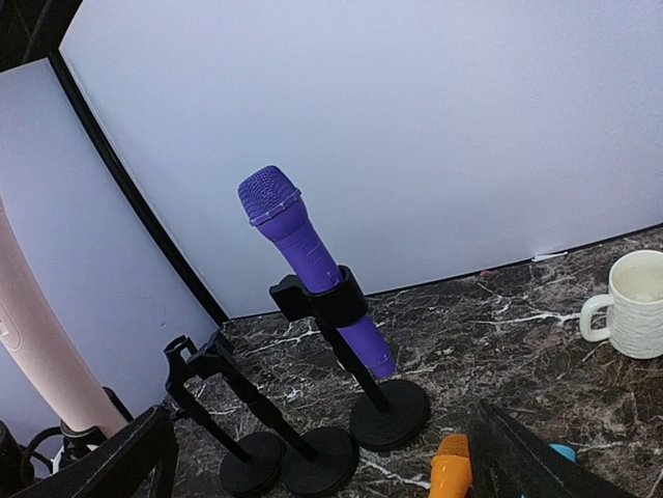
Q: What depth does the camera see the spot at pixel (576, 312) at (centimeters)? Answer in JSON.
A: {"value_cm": 38.9}
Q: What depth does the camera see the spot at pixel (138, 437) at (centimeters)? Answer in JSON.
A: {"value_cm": 7.2}
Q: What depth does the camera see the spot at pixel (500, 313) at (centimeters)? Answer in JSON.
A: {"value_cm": 47.3}
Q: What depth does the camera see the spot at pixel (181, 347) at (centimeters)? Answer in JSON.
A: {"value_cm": 39.4}
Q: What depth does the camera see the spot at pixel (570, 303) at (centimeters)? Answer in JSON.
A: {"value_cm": 40.8}
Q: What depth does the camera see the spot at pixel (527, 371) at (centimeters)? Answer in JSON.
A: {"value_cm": 36.6}
